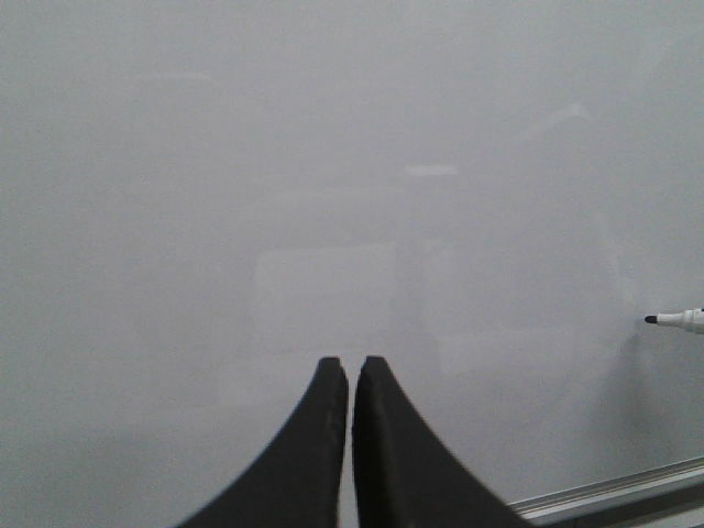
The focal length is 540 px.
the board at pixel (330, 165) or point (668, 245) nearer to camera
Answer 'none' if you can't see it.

board at pixel (330, 165)

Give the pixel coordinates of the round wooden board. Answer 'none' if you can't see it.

none

